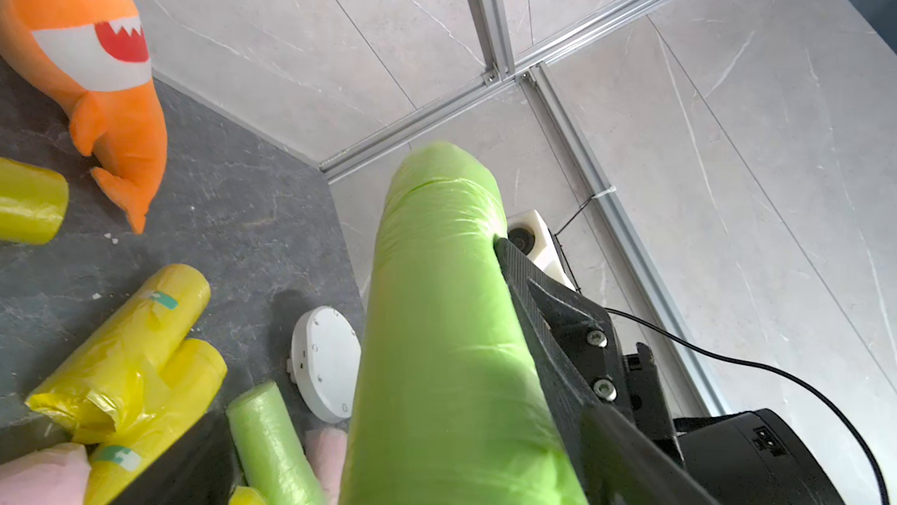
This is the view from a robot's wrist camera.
Which side edge of the image, right or left, would the green roll at pixel column 276, row 468 reach first if pushed sideways along the shortest route out? left
Would the green roll at pixel column 276, row 468 have a bigger row number than the yellow roll at pixel column 105, row 386 in an image array where row 0 is the top? yes
Turn this picture upside down. Is the green roll at pixel column 276, row 468 then on the left or right of the yellow roll at pixel column 105, row 386? left
Want the yellow roll at pixel column 105, row 386 closer to the image centre? Push it from which side, left or right? left
